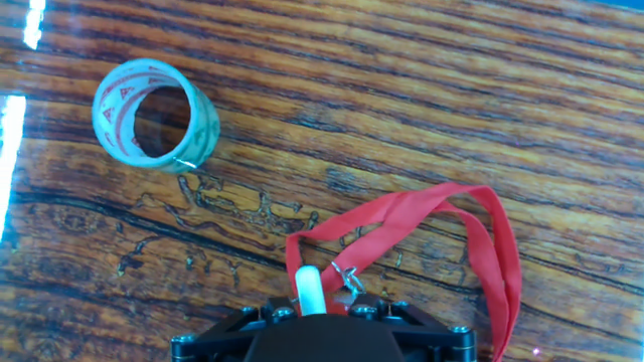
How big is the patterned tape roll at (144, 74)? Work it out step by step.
Physical size ≈ 8.4 cm
Edge pixels: (118, 159), (188, 81)
Size in the image = √((188 - 118)² + (159 - 81)²) = 105 px
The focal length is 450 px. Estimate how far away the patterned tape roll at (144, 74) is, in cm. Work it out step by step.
Depth = focal length × physical size / size in the image = 450 × 8.4 / 105 = 36.0 cm
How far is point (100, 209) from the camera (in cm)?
42.9
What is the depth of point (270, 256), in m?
0.42
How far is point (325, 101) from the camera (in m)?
0.42
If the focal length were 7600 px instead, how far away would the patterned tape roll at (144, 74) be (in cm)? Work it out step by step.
Depth = focal length × physical size / size in the image = 7600 × 8.4 / 105 = 608.0 cm
